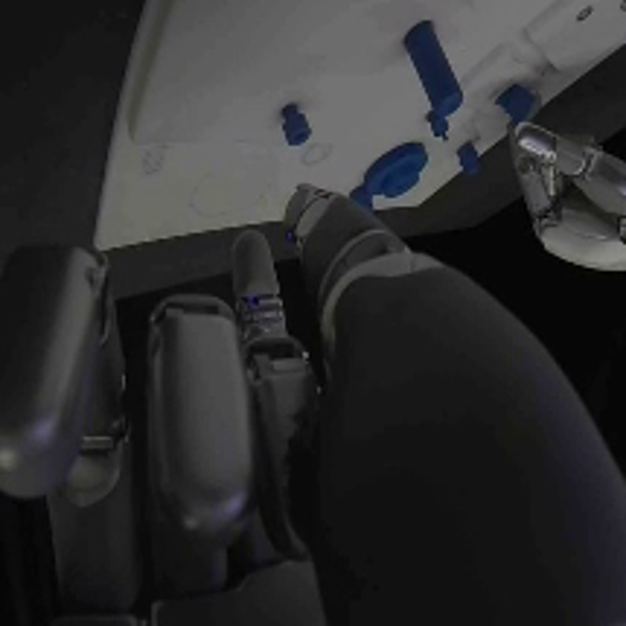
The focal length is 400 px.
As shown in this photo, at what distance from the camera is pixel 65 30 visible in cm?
11.9

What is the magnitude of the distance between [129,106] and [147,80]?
2.8 centimetres

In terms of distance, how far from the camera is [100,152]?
0.18m

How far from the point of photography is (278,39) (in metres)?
0.15

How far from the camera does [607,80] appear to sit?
0.34 m

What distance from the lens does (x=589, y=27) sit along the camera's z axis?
0.22m

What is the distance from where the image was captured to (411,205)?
49.0 cm

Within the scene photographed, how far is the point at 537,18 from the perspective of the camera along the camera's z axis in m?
0.21

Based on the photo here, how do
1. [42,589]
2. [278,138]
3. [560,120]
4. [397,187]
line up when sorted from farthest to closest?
1. [42,589]
2. [560,120]
3. [397,187]
4. [278,138]

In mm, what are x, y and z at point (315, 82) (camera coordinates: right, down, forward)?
(0, -91, 181)

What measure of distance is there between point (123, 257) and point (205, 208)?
7.5 centimetres

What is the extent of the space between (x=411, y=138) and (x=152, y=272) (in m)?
0.24

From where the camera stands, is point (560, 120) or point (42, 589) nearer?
point (560, 120)

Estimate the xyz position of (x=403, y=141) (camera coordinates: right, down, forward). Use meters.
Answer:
(0.074, -0.116, 0.310)

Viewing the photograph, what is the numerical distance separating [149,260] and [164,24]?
0.22 metres

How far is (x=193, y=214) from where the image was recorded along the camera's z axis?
0.895ft

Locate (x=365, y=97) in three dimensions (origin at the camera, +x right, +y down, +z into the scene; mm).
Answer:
(30, -102, 216)

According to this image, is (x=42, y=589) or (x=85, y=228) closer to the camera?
(x=85, y=228)

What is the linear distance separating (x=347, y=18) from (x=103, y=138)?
0.13 m

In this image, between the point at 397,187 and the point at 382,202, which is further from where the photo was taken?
the point at 382,202

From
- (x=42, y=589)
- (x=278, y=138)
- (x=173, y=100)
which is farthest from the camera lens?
(x=42, y=589)

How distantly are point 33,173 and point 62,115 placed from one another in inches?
1.46

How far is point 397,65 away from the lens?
0.19 meters
